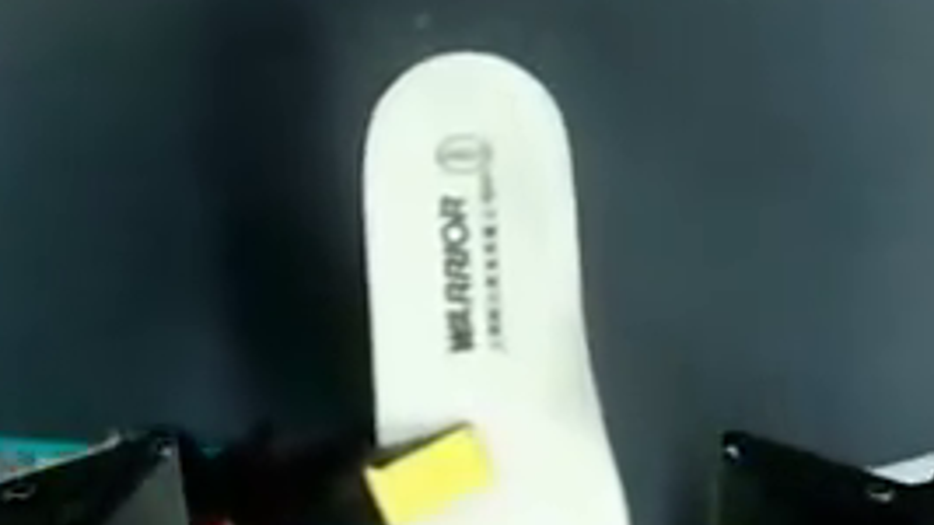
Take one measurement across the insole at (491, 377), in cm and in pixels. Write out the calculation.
Physical size ≈ 7.2 cm
Edges: (375, 396), (590, 362)
Size in the image = √((590 − 375)² + (396 − 362)²) = 218 px
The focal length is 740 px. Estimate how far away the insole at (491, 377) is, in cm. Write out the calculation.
Distance = focal length × physical size / size in the image = 740 × 7.2 / 218 = 24.4 cm
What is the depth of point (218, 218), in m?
0.435
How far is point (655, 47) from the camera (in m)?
0.387
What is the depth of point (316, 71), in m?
0.411
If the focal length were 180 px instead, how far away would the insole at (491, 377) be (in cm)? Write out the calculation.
Distance = focal length × physical size / size in the image = 180 × 7.2 / 218 = 5.9 cm
